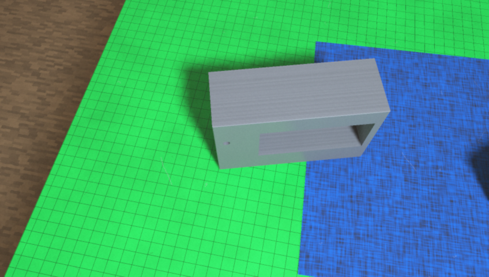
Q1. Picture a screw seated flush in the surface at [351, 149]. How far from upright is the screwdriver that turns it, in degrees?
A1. 89

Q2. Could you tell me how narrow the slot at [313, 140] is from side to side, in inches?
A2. 1.8

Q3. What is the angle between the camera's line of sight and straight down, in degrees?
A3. 26

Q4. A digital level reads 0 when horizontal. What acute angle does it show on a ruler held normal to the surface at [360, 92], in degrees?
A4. 90

